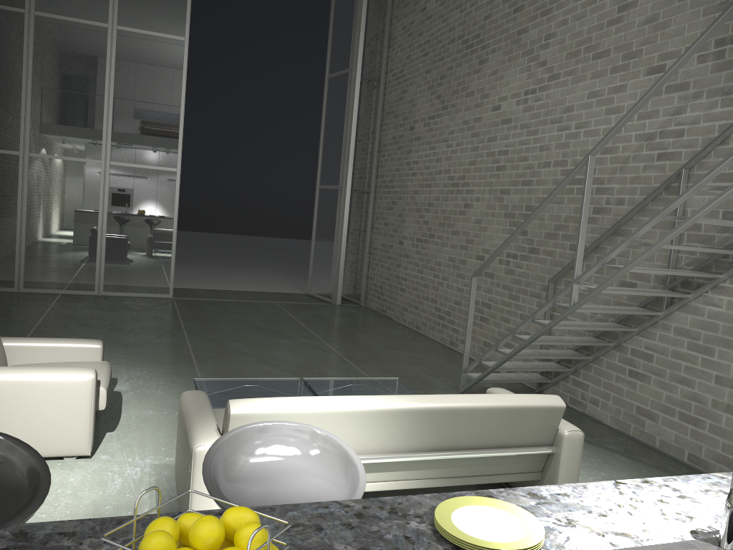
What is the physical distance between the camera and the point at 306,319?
30.2ft

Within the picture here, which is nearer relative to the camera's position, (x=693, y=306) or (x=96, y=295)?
(x=693, y=306)

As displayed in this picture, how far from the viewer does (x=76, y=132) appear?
931 cm

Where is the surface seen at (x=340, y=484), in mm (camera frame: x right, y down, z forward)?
(-75, 603, 1829)

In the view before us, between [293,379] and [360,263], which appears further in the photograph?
[360,263]

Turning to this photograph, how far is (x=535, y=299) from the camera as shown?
21.2ft

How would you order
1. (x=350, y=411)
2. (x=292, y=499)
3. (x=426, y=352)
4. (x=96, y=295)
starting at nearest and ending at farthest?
1. (x=292, y=499)
2. (x=350, y=411)
3. (x=426, y=352)
4. (x=96, y=295)

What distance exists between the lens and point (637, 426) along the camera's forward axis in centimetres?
509

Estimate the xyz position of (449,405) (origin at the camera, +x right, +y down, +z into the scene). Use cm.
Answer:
(42, 65, 317)

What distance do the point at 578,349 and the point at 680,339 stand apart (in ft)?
3.68

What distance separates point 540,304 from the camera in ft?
20.9

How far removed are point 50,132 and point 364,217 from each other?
5.05 metres

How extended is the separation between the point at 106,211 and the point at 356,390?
637 cm

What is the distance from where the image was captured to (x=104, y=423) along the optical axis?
14.4ft

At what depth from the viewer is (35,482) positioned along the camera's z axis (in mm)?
1634

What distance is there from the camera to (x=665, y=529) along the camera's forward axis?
4.48ft

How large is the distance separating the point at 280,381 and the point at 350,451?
3.07 meters

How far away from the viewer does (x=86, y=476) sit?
11.6ft

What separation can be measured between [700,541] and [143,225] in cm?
950

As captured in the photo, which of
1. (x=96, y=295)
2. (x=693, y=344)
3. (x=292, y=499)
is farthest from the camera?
(x=96, y=295)

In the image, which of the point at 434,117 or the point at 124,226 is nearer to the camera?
the point at 434,117

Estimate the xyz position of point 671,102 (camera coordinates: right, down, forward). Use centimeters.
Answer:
(237, -135, 494)

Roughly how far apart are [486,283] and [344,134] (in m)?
4.58
